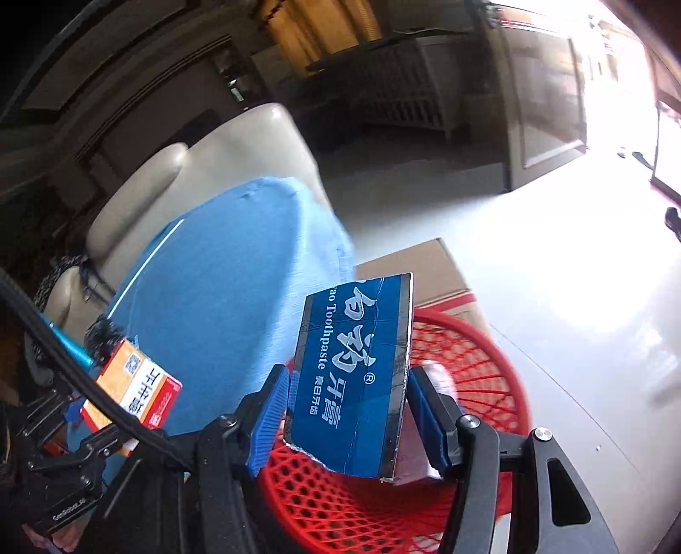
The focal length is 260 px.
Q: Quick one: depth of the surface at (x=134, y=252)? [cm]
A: About 71.5 centimeters
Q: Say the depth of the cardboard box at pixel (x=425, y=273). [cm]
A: About 42.4 centimeters
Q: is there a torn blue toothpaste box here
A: Yes
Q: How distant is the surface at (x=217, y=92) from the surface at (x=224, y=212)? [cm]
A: About 457.8 centimeters
